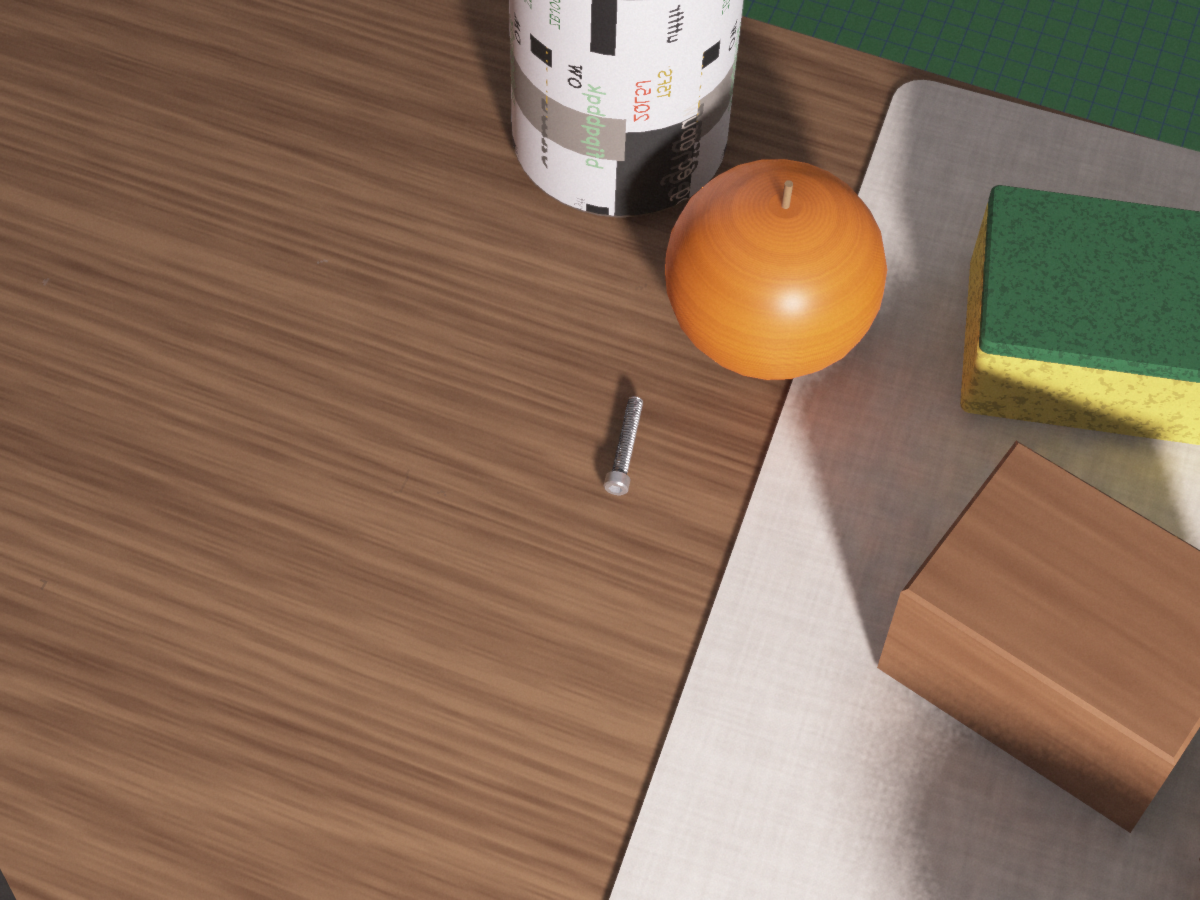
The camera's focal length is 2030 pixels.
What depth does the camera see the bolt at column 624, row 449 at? 0.628 meters
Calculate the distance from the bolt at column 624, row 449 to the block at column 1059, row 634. 0.150 meters
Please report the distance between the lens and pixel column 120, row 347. 0.652 meters
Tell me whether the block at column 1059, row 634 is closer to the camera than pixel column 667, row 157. yes
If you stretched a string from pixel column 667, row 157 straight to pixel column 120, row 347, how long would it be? 0.186 meters
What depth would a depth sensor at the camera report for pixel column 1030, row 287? 0.620 meters
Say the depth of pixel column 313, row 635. 0.599 meters
